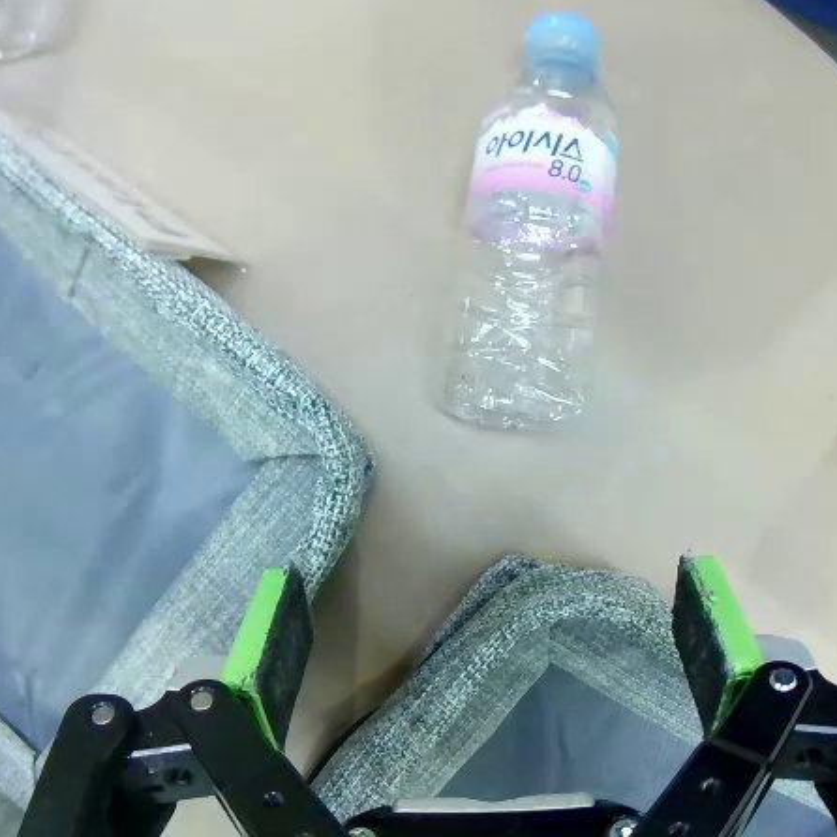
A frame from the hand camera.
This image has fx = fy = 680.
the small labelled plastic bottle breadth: 0.05 m
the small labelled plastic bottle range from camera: 0.23 m
